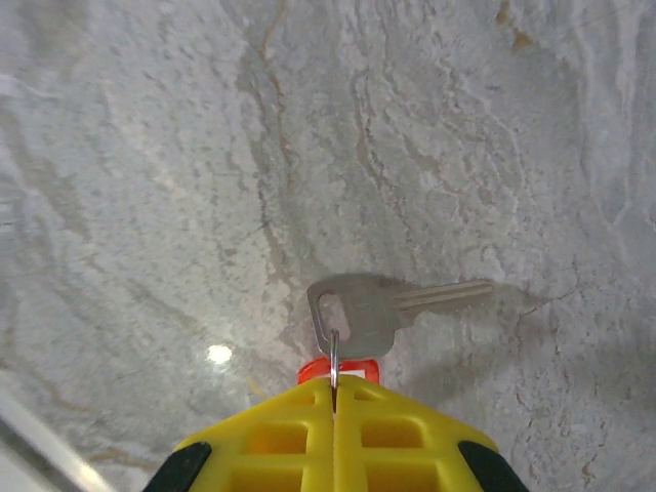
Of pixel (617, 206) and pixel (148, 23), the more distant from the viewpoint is pixel (617, 206).
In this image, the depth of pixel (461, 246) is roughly 11.1 centimeters.
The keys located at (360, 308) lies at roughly 11.5 centimeters from the camera.
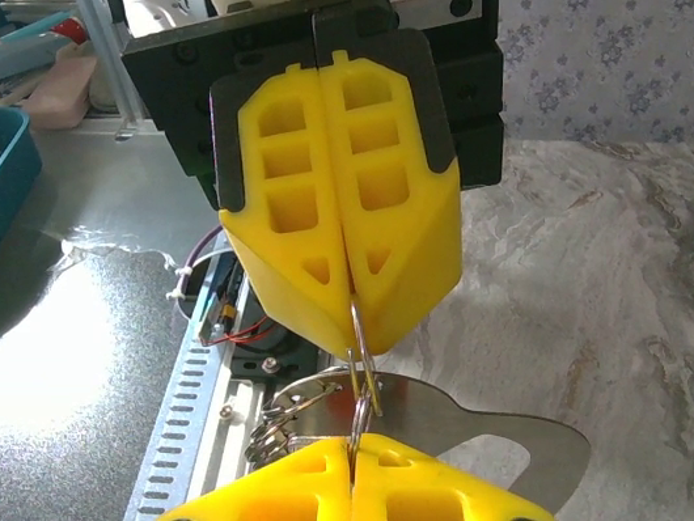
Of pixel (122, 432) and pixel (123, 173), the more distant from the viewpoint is pixel (123, 173).
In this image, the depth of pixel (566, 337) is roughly 43.5 centimeters.
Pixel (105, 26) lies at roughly 61.1 centimeters from the camera.
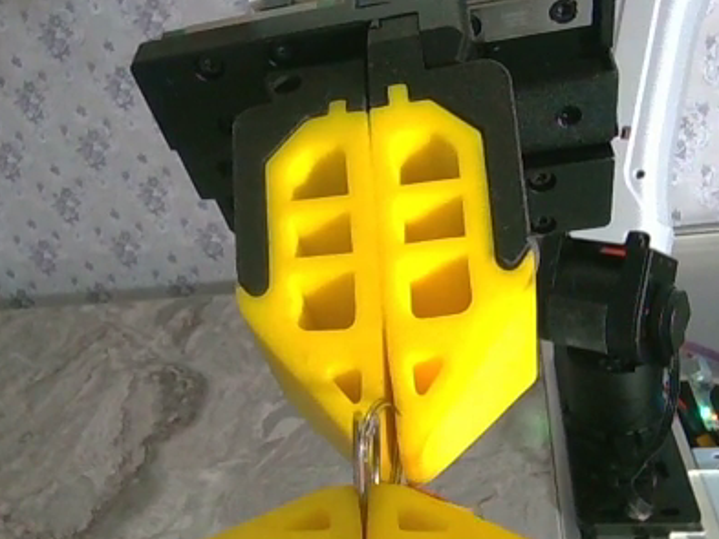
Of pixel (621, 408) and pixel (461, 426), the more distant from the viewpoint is pixel (621, 408).
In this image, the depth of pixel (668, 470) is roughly 45.1 centimeters.
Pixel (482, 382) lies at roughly 11.5 centimeters from the camera.
